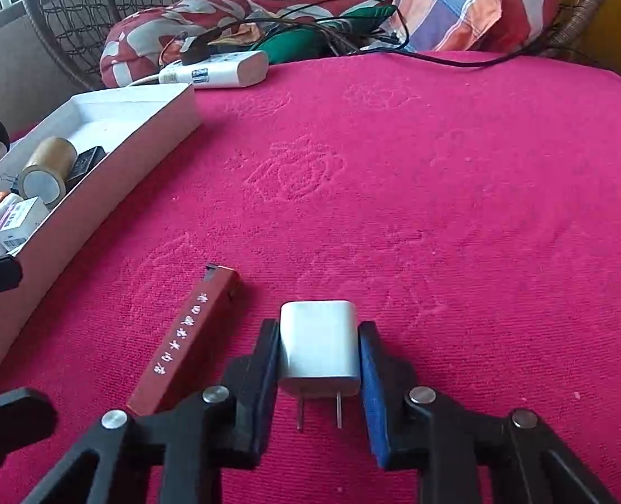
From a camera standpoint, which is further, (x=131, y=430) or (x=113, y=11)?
(x=113, y=11)

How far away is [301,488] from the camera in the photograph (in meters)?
0.100

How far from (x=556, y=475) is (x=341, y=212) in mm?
155

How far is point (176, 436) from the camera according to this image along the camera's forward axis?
63 millimetres

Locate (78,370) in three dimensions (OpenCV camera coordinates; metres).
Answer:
(-0.124, 0.064, 0.144)

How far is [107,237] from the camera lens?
0.206 metres

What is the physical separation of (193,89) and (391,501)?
0.987 ft

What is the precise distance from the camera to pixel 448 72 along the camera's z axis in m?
0.272

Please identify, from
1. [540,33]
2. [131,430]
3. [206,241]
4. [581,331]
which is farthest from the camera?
[540,33]

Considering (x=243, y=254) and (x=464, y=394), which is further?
(x=243, y=254)

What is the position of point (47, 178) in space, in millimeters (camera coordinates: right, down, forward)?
(-224, -60, 223)

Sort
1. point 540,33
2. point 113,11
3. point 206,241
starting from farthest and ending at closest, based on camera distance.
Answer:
1. point 113,11
2. point 540,33
3. point 206,241

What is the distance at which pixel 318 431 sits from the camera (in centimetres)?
11.3

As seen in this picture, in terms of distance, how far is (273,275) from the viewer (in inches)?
6.40

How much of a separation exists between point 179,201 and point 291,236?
90 mm

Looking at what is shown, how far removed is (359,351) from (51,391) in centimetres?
16.8

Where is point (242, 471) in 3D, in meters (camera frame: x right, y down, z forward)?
(-0.025, 0.082, 0.107)

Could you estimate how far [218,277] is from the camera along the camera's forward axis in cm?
15.2

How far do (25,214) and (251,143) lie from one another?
186 mm

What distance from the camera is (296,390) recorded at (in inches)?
4.30

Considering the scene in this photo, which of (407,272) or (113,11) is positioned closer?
(407,272)

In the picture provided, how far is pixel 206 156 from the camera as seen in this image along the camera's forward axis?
245 mm

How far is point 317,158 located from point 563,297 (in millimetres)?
164
